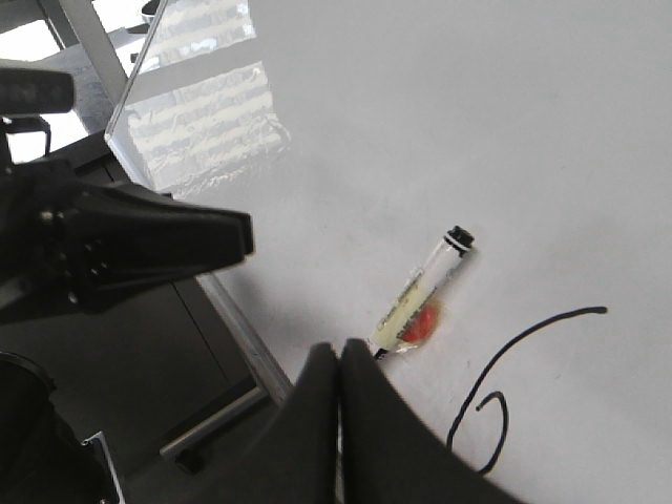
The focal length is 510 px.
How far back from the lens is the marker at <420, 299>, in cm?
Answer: Depth: 28.4cm.
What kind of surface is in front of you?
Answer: A white tabletop
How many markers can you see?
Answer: I can see one marker.
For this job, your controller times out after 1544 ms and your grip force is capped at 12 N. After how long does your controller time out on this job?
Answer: 1544 ms
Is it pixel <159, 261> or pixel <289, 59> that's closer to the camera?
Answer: Pixel <159, 261> is closer.
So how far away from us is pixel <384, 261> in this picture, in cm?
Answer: About 33.8cm.
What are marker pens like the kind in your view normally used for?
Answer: Writing or drawing
